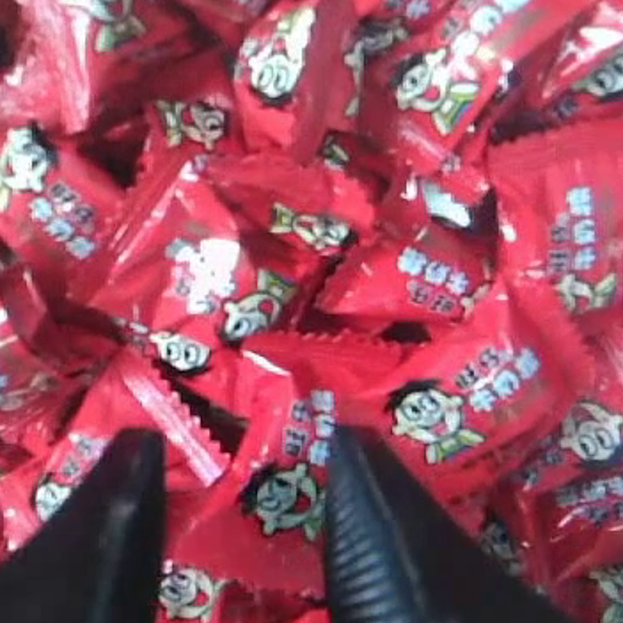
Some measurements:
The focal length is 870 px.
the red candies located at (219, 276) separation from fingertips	1.5 inches
